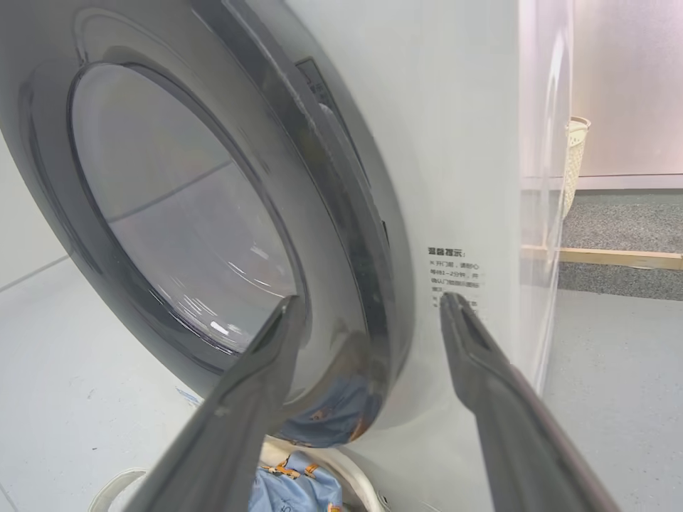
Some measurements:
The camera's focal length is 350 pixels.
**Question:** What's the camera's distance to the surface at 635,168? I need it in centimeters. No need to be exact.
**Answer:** 91 centimeters

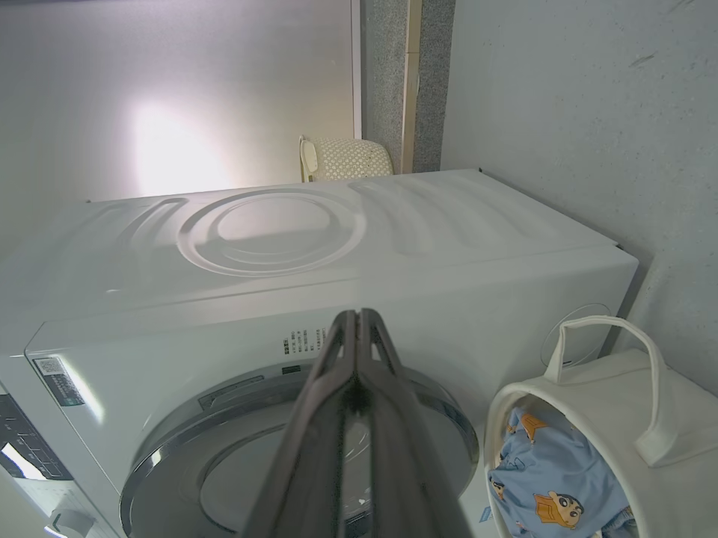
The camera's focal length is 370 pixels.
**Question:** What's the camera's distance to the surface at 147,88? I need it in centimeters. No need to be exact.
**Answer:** 106 centimeters

